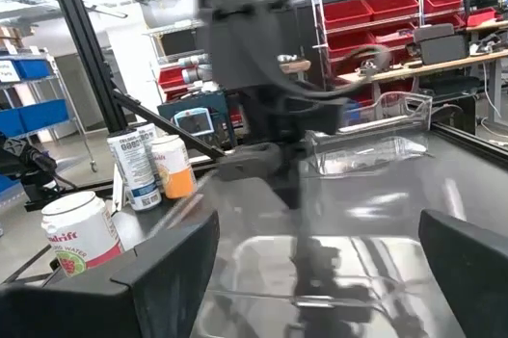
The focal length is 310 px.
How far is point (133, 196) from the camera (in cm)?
59.3
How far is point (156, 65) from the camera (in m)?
2.810
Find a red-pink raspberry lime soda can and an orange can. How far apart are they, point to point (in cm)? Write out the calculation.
Red-pink raspberry lime soda can: pixel (78, 226), depth ≈ 33.5 cm
Orange can: pixel (170, 154), depth ≈ 58.9 cm
Difference across the image ≈ 8.8 cm
Depth difference = 58.9 − 33.5 = 25.4 cm
Total distance = √(difference across the image² + depth difference²) = √(8.8² + 25.4²) = 26.9 cm
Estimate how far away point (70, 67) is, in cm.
363.6
